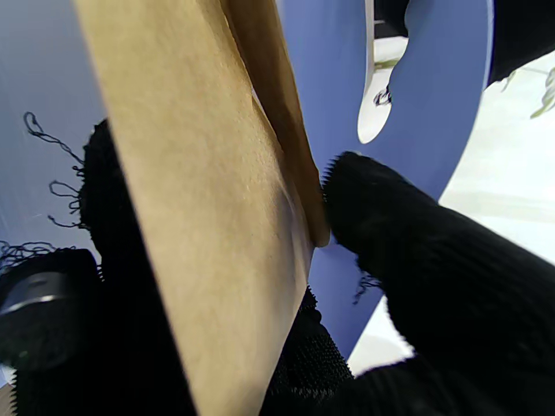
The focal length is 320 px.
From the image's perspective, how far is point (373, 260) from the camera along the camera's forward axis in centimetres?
7.3

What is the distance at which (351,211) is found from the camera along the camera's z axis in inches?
3.13

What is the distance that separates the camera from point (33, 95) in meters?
0.141

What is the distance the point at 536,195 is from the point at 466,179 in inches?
3.24

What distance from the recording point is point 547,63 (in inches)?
24.41

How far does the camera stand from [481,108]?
0.590 meters

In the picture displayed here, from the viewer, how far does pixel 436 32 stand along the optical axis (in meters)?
0.109

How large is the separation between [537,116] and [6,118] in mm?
680

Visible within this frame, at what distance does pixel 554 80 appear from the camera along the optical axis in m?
0.585

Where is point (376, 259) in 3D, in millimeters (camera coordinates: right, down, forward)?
(21, 11, 72)

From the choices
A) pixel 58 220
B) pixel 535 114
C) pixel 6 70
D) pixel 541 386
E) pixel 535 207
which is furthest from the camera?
pixel 535 114

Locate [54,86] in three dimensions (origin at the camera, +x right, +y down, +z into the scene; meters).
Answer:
(-0.111, -0.061, 0.146)

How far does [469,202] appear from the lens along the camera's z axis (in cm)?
47.0

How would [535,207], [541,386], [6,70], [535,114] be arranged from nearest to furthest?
[541,386], [6,70], [535,207], [535,114]

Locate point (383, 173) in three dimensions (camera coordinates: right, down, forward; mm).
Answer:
(26, -9, 81)

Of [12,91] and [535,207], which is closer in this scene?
[12,91]

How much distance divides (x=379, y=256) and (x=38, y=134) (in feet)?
0.546

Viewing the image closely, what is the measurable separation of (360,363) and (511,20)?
0.361m

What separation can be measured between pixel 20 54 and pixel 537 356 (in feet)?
0.655

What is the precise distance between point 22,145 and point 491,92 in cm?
71.6

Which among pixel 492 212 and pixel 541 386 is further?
pixel 492 212

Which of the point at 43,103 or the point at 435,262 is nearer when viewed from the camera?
the point at 435,262

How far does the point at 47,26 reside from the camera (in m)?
0.138
